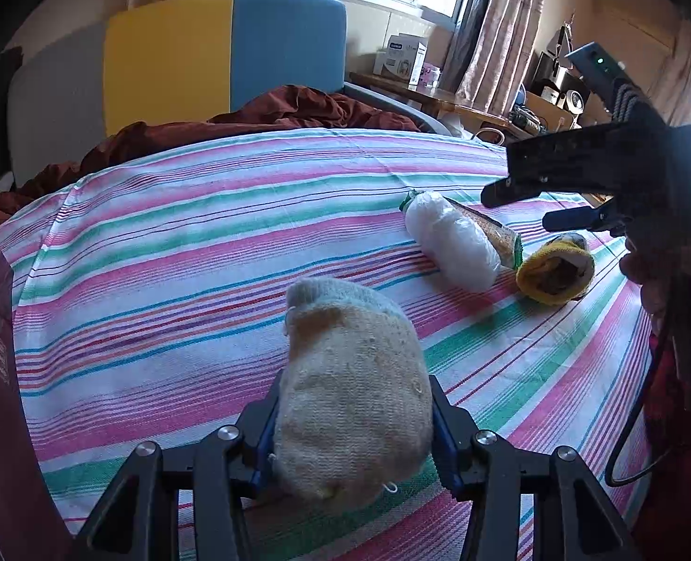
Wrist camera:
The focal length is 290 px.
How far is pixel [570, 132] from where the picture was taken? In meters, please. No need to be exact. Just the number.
0.10
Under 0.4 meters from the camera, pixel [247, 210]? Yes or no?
yes
